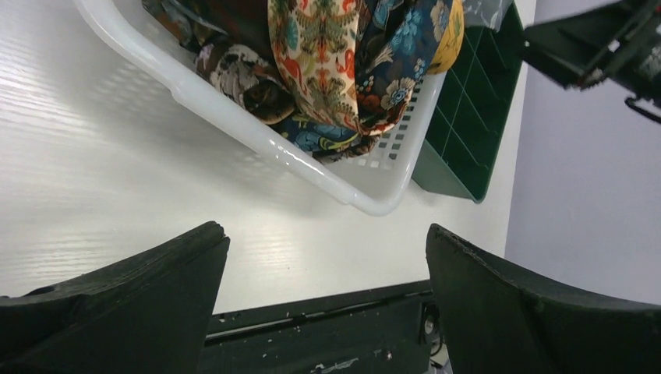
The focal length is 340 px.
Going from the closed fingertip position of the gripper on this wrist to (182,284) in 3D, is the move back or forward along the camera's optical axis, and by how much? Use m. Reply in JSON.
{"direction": "back", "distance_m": 0.042}

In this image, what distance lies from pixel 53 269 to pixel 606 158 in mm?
931

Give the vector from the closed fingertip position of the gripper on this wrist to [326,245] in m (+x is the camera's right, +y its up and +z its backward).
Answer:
(-0.006, -0.046, -0.238)

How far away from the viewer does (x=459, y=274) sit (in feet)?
0.348

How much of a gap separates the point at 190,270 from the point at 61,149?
0.557 feet

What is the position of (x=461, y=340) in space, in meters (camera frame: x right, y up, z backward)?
(0.039, -0.046, -0.105)

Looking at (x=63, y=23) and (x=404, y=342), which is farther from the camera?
(x=404, y=342)

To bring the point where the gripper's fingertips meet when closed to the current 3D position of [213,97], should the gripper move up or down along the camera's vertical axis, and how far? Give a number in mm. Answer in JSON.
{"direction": "up", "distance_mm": 65}

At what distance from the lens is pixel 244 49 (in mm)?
213

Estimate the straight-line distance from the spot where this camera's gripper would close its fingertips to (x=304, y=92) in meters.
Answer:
0.091

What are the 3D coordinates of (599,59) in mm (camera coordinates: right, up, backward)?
(268, 133, -339)

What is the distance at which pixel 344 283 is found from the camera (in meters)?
0.416

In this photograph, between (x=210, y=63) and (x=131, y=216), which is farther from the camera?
(x=131, y=216)

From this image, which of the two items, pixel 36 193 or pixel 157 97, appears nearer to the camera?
pixel 36 193

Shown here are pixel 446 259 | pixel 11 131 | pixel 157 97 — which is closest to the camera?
pixel 446 259

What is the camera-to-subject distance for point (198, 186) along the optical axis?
0.910 ft

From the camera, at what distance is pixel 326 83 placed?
0.595 feet

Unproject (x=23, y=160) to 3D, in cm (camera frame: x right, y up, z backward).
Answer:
(-18.8, 1.8, -20.2)

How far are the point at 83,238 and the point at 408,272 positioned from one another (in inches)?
16.41

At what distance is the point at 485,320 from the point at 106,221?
0.248 metres

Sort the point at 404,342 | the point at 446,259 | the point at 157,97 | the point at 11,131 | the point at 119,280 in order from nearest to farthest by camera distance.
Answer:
the point at 119,280 < the point at 446,259 < the point at 11,131 < the point at 157,97 < the point at 404,342

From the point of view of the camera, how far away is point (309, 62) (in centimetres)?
18.4

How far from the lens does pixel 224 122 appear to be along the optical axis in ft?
0.595

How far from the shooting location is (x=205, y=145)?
0.278 m

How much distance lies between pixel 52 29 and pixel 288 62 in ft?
0.486

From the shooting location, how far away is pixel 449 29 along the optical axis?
273 millimetres

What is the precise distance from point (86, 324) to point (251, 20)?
0.611 ft
